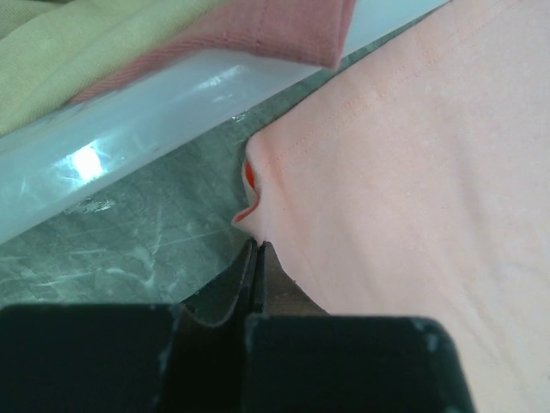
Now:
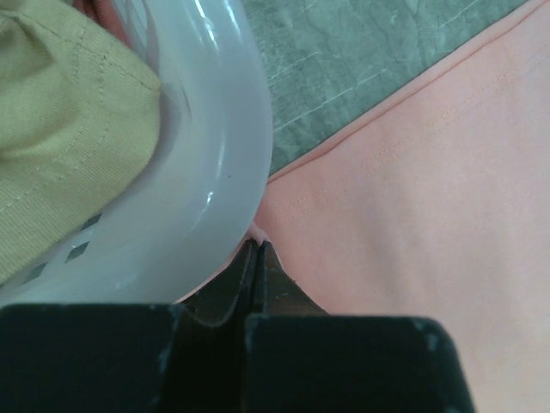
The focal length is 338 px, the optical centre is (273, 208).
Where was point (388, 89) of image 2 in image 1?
out of view
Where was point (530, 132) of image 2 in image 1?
out of view
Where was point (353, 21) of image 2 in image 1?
out of view
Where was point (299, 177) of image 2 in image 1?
[444, 29]
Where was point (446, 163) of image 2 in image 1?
out of view
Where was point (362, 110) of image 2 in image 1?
out of view
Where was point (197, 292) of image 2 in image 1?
on the gripper
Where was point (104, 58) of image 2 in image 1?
out of view
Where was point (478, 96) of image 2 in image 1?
out of view
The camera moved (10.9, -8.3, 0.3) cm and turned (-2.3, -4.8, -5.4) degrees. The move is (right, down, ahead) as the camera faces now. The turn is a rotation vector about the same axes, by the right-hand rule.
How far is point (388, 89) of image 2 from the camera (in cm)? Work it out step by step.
In image 1: out of view, so can't triangulate
Depth by eye: about 17.0 cm
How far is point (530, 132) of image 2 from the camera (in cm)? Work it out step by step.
In image 1: out of view, so can't triangulate
Depth by eye: about 19.0 cm
